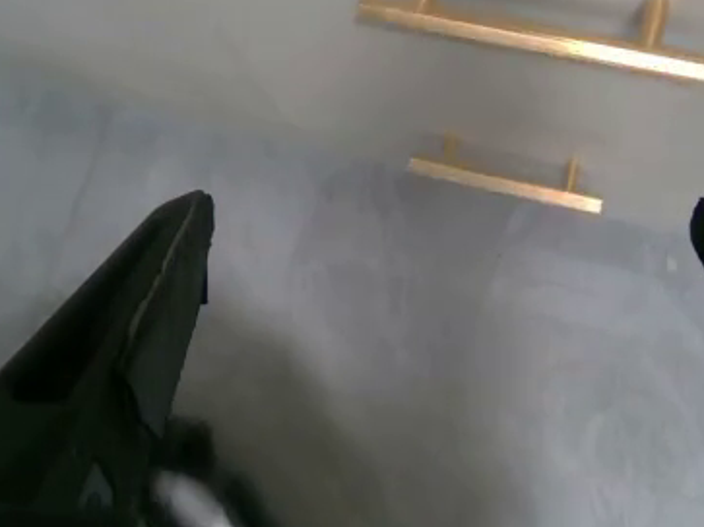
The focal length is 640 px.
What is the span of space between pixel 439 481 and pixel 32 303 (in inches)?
19.37

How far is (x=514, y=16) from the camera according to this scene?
0.879ft

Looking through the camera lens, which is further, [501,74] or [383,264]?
[383,264]

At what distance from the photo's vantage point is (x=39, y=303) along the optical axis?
753 mm

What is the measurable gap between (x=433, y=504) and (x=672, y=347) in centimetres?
28.4

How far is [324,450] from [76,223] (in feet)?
1.255

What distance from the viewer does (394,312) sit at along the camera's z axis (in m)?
0.662

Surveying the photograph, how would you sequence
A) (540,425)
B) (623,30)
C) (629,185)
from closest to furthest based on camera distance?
(623,30) → (629,185) → (540,425)

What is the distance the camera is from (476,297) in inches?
25.43

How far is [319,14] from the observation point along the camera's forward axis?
0.324 meters

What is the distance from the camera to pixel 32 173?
776mm

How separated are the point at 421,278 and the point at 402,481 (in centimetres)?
20.7

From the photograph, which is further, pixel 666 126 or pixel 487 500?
pixel 487 500

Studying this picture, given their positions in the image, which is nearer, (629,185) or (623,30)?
(623,30)

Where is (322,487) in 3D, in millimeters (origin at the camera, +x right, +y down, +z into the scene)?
(-28, 230, 671)

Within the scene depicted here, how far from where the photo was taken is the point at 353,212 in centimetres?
68.5

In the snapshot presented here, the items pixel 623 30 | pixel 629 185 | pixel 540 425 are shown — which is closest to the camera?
pixel 623 30

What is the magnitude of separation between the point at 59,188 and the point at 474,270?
1.603 feet

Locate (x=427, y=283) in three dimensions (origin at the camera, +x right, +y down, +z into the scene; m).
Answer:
(0.080, 0.021, 0.658)

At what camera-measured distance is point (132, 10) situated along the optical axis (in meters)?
0.388

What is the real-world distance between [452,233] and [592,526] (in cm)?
31.7

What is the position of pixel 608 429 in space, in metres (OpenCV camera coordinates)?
(0.250, 0.162, 0.606)

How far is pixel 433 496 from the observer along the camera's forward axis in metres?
0.644
